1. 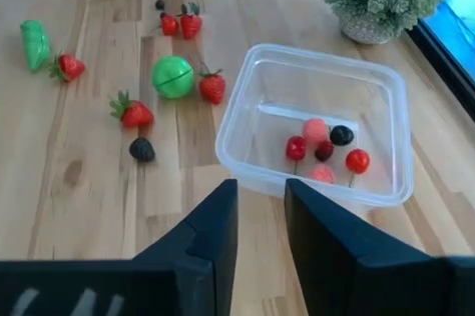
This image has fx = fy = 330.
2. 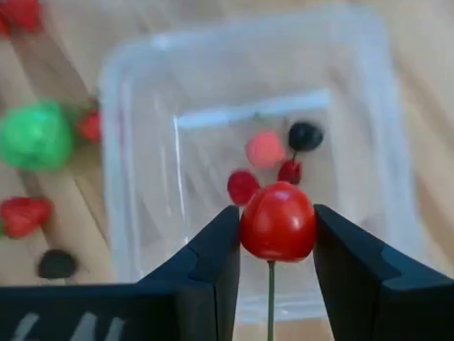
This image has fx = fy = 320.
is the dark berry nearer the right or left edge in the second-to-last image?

left

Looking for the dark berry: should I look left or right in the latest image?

right

